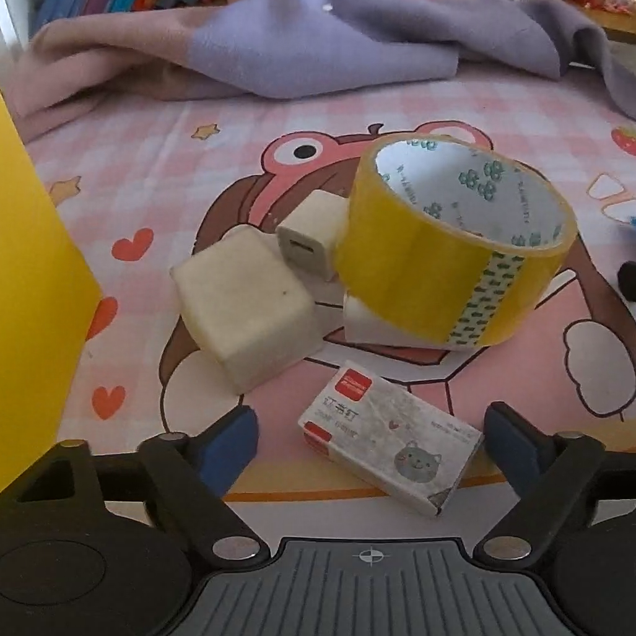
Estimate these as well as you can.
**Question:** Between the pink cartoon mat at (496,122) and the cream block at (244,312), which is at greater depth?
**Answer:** the pink cartoon mat

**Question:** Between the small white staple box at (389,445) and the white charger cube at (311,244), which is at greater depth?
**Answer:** the white charger cube

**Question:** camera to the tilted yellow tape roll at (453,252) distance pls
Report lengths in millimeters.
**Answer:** 133 millimeters

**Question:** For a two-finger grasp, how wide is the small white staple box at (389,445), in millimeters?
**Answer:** 32 millimeters

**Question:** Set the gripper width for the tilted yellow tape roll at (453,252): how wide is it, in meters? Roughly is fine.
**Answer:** 0.07 meters

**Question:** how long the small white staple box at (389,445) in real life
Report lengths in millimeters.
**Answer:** 54 millimeters

